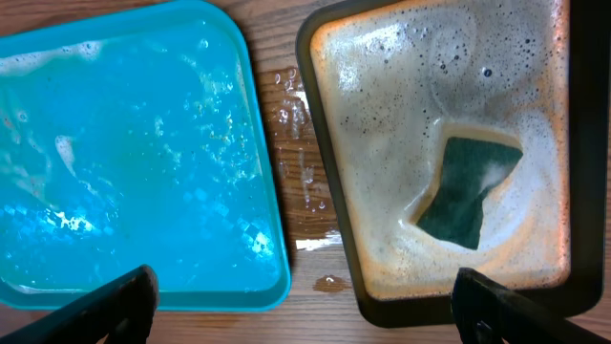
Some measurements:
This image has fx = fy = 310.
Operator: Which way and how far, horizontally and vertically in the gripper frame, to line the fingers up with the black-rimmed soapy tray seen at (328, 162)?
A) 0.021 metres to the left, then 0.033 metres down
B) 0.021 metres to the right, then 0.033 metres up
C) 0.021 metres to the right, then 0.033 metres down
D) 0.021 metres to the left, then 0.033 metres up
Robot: C
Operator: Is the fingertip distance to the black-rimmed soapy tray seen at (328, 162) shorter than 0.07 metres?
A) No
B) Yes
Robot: A
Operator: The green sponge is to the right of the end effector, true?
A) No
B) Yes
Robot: B
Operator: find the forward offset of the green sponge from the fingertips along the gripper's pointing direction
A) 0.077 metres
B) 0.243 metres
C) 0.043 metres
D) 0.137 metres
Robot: D
